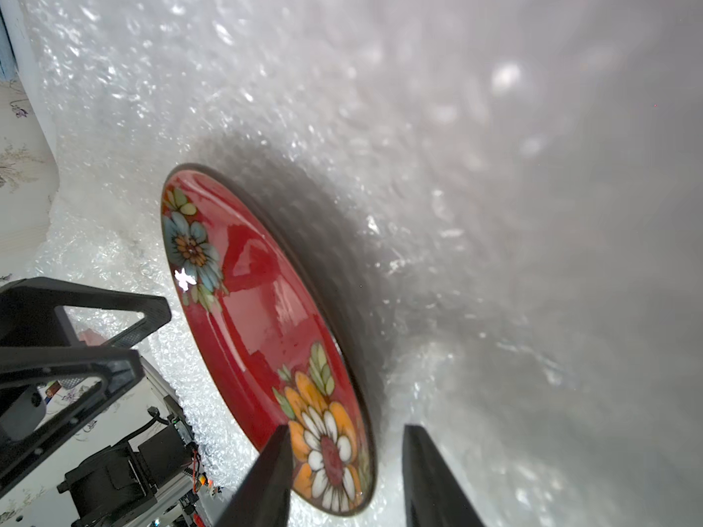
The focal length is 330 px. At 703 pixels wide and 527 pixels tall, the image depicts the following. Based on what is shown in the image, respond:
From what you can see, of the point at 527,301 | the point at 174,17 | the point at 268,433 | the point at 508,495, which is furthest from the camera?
the point at 268,433

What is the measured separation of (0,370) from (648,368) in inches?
8.38

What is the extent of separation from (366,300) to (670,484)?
0.264 ft

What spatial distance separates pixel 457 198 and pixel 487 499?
93 millimetres

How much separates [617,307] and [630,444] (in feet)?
0.101

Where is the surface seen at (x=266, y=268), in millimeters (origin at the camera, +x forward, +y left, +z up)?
(142, 36, -2)

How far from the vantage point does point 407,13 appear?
68mm

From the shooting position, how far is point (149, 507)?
440 millimetres

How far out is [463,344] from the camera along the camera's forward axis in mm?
94

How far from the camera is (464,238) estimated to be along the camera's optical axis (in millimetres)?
81

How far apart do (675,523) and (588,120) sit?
81 mm

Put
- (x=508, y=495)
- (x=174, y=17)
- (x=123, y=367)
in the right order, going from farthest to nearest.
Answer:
(x=123, y=367) > (x=174, y=17) > (x=508, y=495)

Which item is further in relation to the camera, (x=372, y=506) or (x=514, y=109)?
(x=372, y=506)

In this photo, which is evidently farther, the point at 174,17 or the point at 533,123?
the point at 174,17

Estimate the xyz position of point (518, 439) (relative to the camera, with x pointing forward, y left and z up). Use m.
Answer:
(0.094, -0.045, -0.045)

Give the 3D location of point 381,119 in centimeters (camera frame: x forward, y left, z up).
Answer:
(8.2, -0.7, 3.3)

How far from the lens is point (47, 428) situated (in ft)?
0.494

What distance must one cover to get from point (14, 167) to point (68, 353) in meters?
0.676

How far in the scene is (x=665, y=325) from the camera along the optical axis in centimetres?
6.2

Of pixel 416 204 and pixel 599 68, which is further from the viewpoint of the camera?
pixel 416 204

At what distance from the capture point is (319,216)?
11.4 cm

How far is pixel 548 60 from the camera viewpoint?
2.25 inches

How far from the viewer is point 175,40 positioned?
0.427 ft
